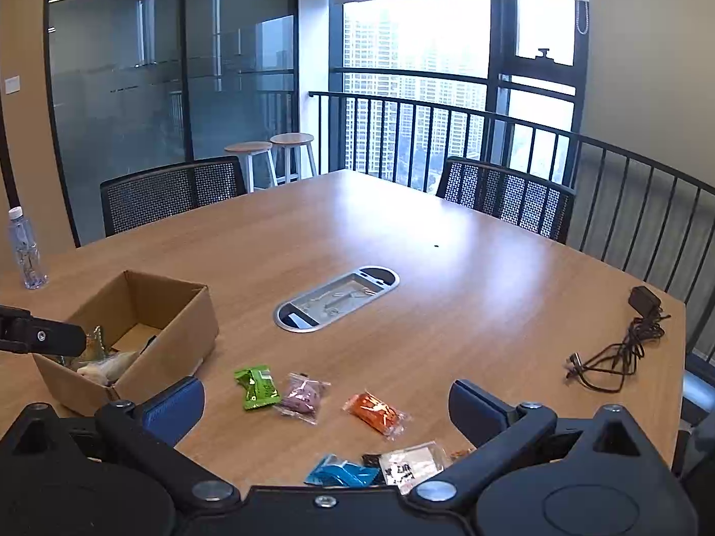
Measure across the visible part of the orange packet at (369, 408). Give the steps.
Real size ~ 6.8 cm
Endpoints: (352, 397), (400, 430)
Apparent size = sqrt((400 - 352)**2 + (430 - 397)**2) = 58 px
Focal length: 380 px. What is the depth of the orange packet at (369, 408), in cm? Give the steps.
Depth = focal length * real size / apparent size = 380 * 6.8 / 58 = 44.6 cm
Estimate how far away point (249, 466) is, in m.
0.372
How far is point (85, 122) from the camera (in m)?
1.690
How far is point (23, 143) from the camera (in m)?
1.470
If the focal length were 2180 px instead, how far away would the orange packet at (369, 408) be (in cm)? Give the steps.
Depth = focal length * real size / apparent size = 2180 * 6.8 / 58 = 255.6 cm
